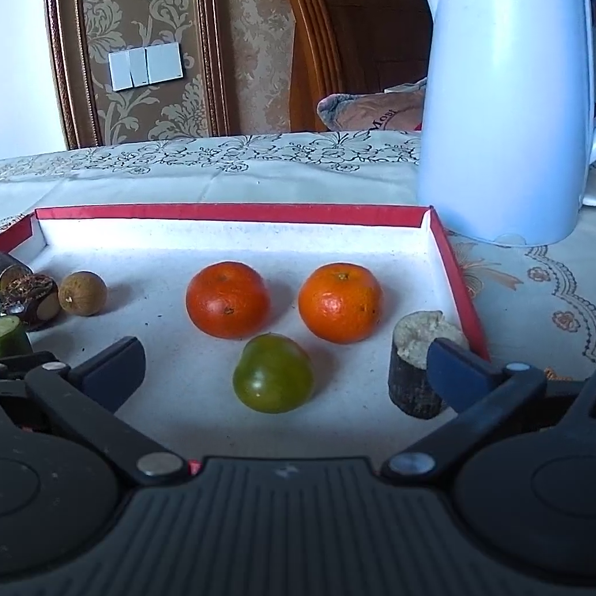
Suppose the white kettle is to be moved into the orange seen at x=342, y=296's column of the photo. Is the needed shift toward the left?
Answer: yes
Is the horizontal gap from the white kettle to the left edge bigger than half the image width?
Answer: yes
